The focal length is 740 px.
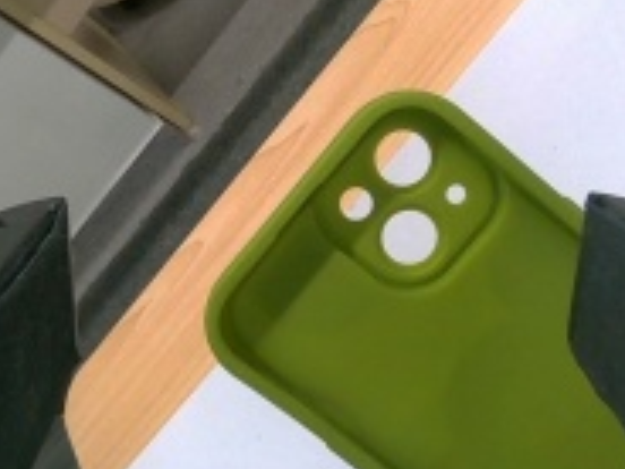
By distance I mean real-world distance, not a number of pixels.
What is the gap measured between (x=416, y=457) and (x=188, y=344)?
21.3 centimetres

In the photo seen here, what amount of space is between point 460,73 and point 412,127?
190 millimetres

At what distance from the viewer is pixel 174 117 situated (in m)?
1.44

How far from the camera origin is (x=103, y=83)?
1314mm

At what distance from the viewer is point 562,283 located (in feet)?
0.57

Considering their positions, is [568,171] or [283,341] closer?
[283,341]

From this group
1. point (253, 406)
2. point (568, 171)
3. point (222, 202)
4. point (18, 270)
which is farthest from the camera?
point (222, 202)

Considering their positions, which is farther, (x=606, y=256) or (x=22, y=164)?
(x=22, y=164)

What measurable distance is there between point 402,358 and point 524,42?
176 mm

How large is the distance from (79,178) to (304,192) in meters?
1.31

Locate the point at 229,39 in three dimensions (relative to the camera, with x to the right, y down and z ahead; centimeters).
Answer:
(-18.0, -41.6, 154.0)

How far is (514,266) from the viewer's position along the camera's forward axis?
0.564 ft

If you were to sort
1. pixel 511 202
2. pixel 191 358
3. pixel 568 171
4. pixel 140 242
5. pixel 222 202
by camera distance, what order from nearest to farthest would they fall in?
pixel 511 202 → pixel 568 171 → pixel 191 358 → pixel 222 202 → pixel 140 242

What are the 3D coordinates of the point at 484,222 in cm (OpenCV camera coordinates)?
(3.8, -0.3, 17.1)

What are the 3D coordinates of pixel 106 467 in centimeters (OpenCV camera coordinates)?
(-10.7, 12.0, 37.8)

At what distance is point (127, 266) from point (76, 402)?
1088 mm

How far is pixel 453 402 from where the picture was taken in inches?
7.01

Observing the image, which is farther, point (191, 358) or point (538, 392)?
point (191, 358)

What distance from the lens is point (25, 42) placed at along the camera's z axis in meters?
1.20

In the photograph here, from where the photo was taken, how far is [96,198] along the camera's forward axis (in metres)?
1.44

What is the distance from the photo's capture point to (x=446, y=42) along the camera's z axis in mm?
355

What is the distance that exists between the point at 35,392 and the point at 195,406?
0.25 metres

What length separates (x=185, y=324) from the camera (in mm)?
382
